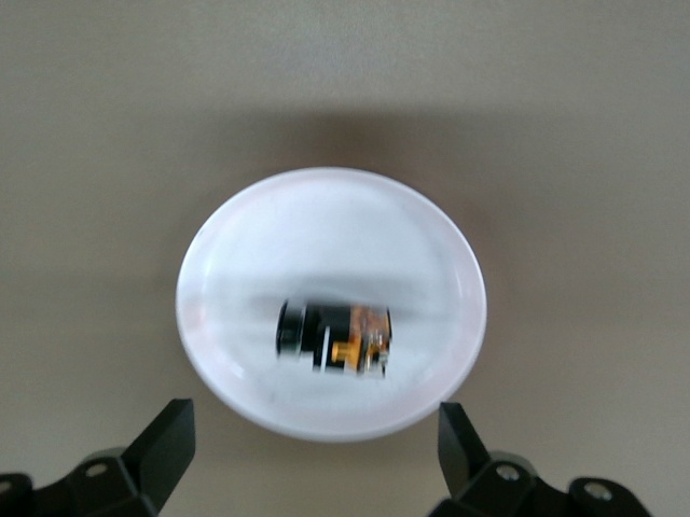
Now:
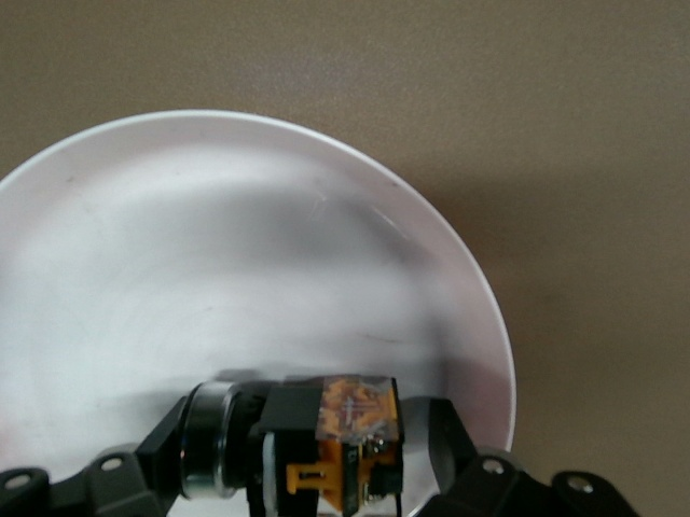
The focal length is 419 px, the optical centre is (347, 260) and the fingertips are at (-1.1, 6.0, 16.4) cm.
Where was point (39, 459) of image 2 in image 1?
[215, 326]
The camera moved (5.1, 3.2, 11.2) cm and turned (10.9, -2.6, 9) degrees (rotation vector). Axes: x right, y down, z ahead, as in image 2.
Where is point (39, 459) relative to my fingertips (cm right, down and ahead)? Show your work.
Match in image 1: (215, 326)
Lens distortion: small
Without the rotation = (215, 326) rotated by (-10.9, 2.6, -9) degrees = (248, 429)
Shift in x = 248 - 39 = 209 px
Pixels from centre = 248 - 347 = -99 px
Depth = (focal length * move right - pixels from centre * move ahead) / shift = (419 * 5.1 - (-99) * 11.2) / 209 = (2136.9 - (-1108.8)) / 209 = 3245.7 / 209 = 15.5 cm
Right of the camera ≈ -11.5 cm
Down from the camera ≈ 7.5 cm
Offset = (right, down, depth) - fingertips = (-11.5, 7.5, 15.5) - (-1.1, 6.0, 16.4) = (-10.4, 1.5, -0.9) cm
Is that point where the fingertips would close? no
